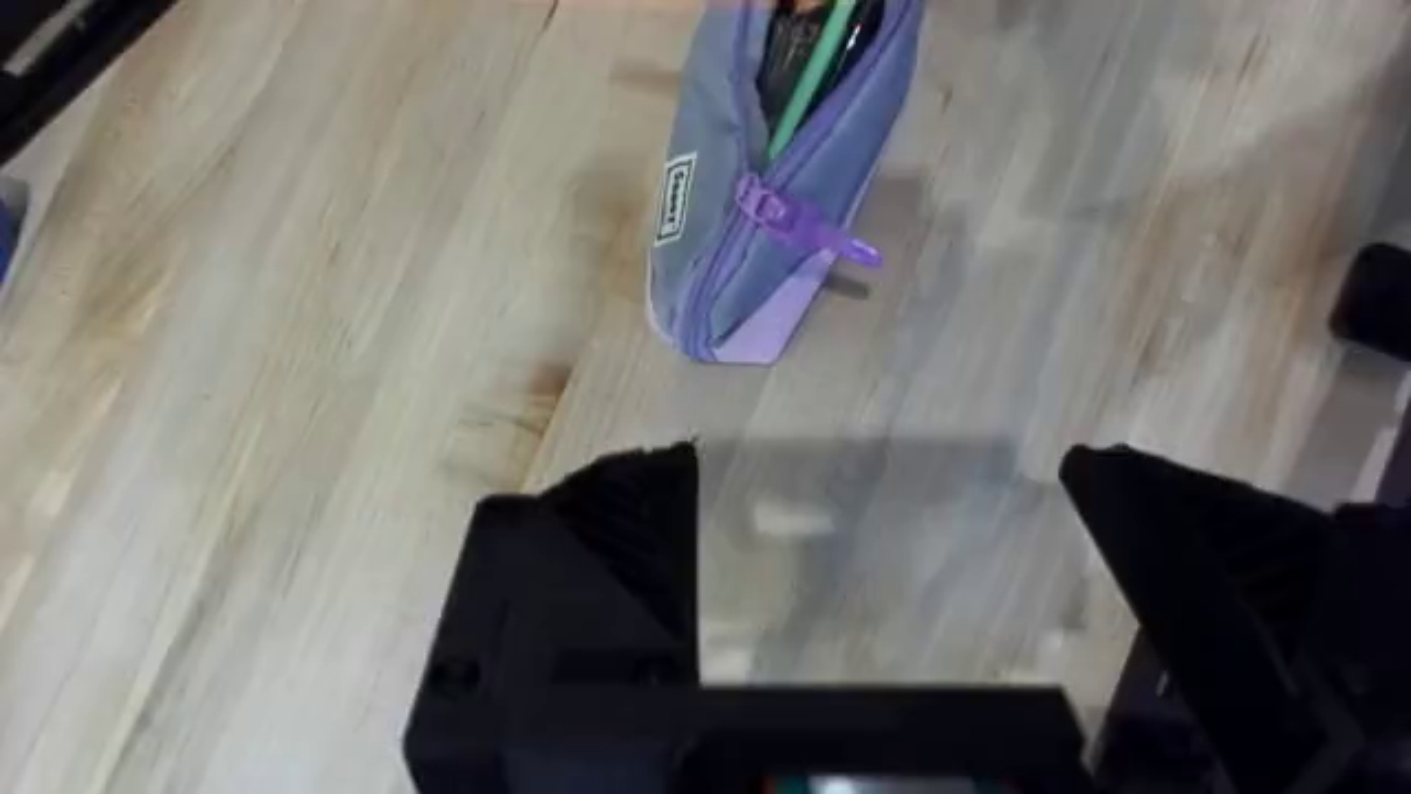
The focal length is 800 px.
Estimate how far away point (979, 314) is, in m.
0.383
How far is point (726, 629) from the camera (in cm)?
37.8
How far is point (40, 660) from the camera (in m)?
0.418
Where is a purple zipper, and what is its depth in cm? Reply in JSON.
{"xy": [708, 285], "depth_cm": 32.0}
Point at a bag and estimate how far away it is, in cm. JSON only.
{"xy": [752, 239], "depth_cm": 31.2}
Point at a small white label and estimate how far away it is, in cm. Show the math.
Location: (677, 175)
Opposite edges: (667, 240), (681, 155)
Span in pixels = sqrt((681 - 667)**2 + (240 - 155)**2) = 86 px
Physical span ~ 3.9 cm
Depth = focal length * physical span / span in pixels = 800 * 3.9 / 86 = 36.3 cm
